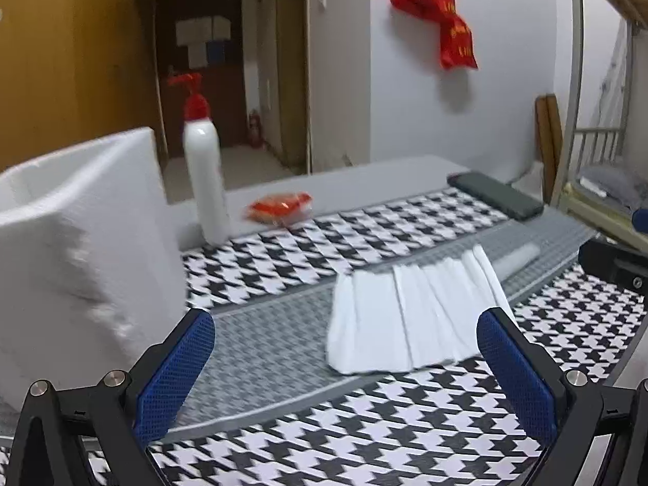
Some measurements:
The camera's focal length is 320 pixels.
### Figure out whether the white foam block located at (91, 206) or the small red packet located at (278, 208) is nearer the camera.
It's the white foam block.

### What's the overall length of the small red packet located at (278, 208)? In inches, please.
About 3.5 inches, I think.

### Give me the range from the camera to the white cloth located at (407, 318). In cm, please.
25.0 centimeters from the camera.

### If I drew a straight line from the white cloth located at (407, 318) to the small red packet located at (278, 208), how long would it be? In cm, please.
I'd say 22.6 centimeters.

